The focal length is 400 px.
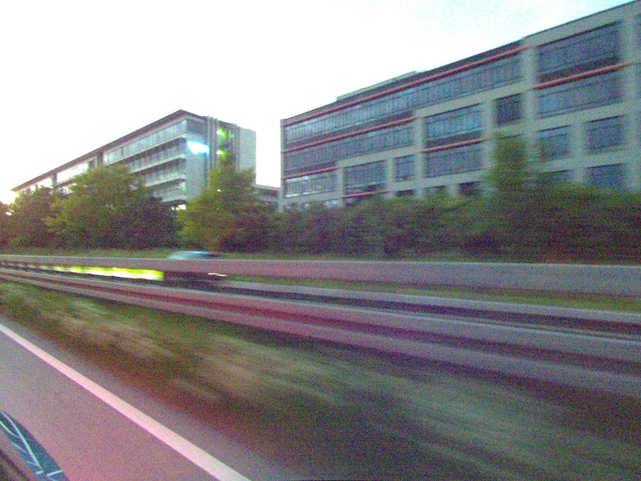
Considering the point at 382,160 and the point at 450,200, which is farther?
the point at 382,160

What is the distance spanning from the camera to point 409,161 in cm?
4169

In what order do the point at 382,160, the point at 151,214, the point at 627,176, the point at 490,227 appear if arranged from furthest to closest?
the point at 151,214 > the point at 382,160 > the point at 627,176 > the point at 490,227

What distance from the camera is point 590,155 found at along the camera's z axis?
29.0 meters

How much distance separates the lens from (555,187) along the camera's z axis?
2014 centimetres

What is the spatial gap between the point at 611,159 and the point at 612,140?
249 inches

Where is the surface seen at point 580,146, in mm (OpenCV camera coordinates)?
(19778, -6912, 29460)

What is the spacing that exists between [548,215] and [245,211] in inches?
999

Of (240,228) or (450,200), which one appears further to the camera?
(240,228)

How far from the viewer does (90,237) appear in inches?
2731

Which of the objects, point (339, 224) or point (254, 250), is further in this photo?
point (254, 250)

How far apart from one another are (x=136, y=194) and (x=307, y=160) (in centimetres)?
3167

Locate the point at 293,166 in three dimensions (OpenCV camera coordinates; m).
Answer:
(-3.37, -9.18, 51.40)

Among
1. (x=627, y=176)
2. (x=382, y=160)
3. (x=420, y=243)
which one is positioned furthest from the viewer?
(x=382, y=160)

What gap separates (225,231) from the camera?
37.0 m

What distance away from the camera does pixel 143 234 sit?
53.6m

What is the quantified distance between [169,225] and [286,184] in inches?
645

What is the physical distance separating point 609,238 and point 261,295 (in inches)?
718

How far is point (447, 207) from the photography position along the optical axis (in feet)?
93.4

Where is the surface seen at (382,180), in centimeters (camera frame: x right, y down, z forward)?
(659, -616, 4202)

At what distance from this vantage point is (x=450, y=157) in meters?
36.9

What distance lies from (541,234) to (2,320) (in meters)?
24.2

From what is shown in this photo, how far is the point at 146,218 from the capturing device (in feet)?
174
